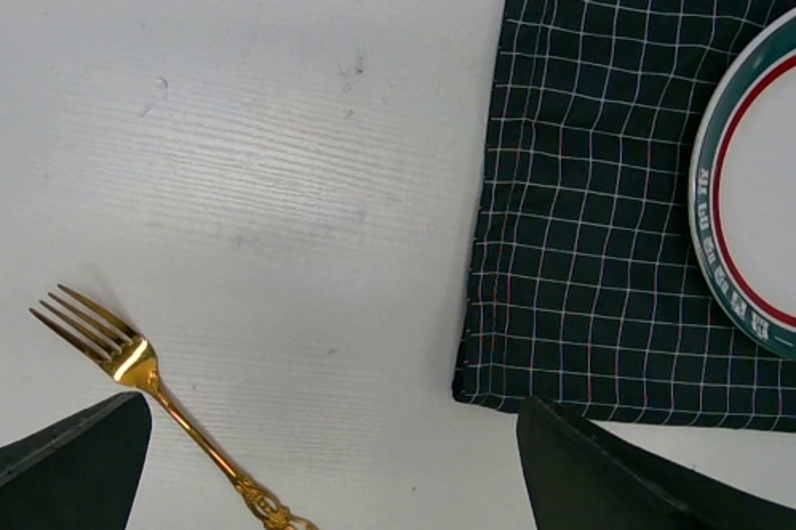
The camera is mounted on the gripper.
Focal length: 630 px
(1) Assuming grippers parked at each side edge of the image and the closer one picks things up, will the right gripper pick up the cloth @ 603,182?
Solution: yes
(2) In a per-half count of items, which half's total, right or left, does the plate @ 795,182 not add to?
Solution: left
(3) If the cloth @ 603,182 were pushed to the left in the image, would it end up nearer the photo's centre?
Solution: yes
